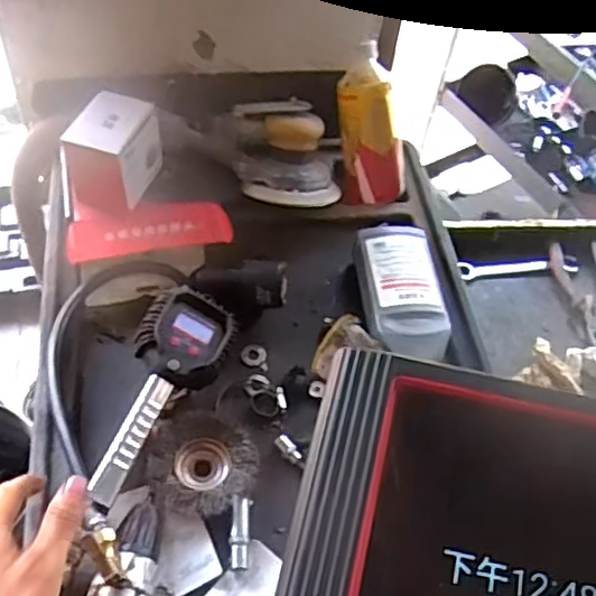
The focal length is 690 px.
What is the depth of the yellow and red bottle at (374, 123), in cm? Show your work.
Opposite edges: (362, 42), (377, 204)
Physical span parallel to the image plane ≈ 17.8 cm
Span in pixels = √((377 - 362)² + (204 - 42)²) = 163 px
Depth = focal length · physical span / span in pixels = 690 · 17.8 / 163 = 75.3 cm
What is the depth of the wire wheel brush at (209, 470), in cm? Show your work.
Opposite edges: (145, 463), (260, 463)
Physical span parallel to the image plane ≈ 9.9 cm
Span in pixels = 260 - 145 = 115 px
Depth = focal length · physical span / span in pixels = 690 · 9.9 / 115 = 59.4 cm
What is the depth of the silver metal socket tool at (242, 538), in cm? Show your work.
Opposite edges: (244, 496), (236, 571)
Physical span parallel to the image plane ≈ 6.2 cm
Span in pixels = √((244 - 236)² + (571 - 496)²) = 75 px
Depth = focal length · physical span / span in pixels = 690 · 6.2 / 75 = 57.0 cm
